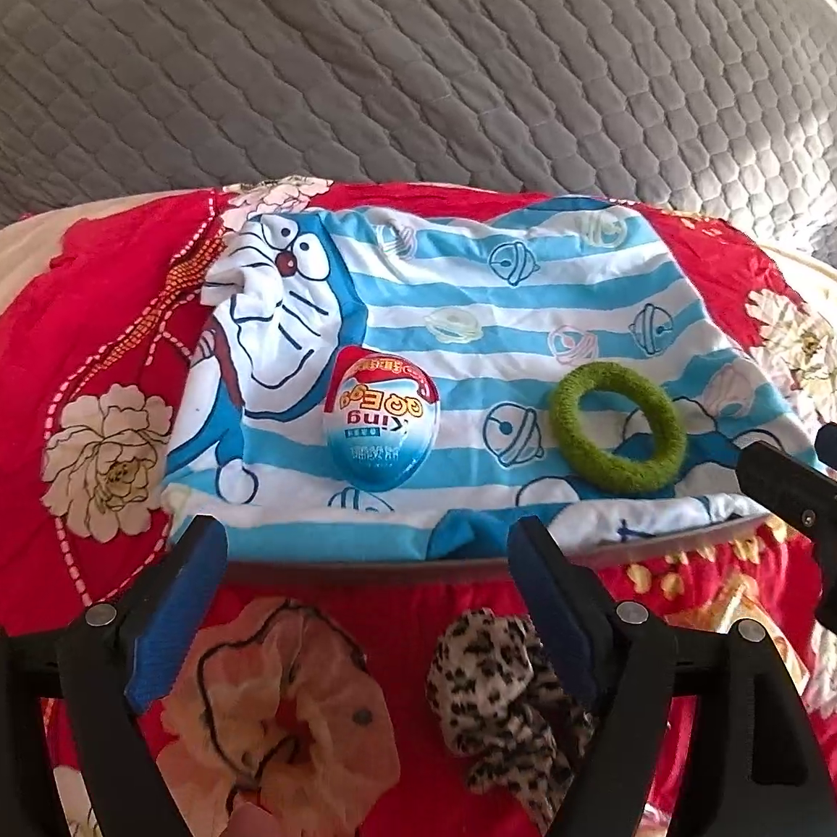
Q: I'm curious how wide the blue egg toy at (384, 405) is. [cm]
A: 5.1cm
Q: Let me check the distance from the blue egg toy at (384, 405) to the quilted cover at (456, 64). [cm]
A: 43.0cm
